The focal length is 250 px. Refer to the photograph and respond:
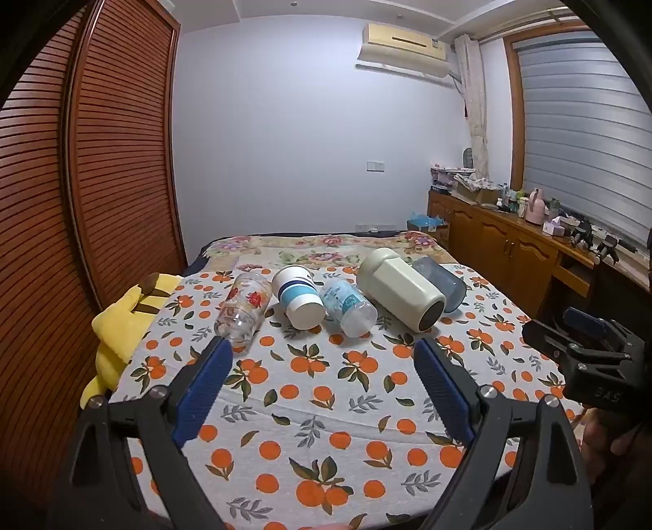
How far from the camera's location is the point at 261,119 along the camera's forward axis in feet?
5.968

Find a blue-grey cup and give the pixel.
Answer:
[442, 283]

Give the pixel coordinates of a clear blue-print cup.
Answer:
[346,306]

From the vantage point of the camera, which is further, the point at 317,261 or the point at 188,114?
the point at 188,114

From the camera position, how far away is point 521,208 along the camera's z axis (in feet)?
4.464

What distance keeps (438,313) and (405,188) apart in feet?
7.218

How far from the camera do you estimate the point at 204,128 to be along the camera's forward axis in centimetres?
176.1

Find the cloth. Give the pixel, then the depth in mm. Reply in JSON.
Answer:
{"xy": [326, 408], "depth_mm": 237}

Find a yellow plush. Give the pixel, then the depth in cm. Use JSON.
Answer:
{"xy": [122, 322], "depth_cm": 42.0}

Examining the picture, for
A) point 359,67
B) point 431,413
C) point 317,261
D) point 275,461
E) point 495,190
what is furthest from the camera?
point 359,67

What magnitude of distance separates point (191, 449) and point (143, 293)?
52.0cm

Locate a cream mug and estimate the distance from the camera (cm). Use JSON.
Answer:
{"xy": [401, 292], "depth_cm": 34.2}

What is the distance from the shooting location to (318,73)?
1689 mm

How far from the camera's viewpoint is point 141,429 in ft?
0.153

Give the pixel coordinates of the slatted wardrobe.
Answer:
(102, 163)

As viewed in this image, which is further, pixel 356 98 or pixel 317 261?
pixel 356 98

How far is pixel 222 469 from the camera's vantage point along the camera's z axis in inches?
6.31

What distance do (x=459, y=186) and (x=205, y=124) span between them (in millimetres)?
2238

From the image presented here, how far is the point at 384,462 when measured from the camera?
176mm

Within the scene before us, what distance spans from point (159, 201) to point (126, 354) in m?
0.881

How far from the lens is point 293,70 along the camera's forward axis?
1.648 meters

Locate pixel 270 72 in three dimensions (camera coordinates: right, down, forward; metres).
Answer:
(-0.466, -1.719, 1.629)

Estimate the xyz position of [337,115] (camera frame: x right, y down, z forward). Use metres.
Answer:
(0.117, -1.363, 1.891)
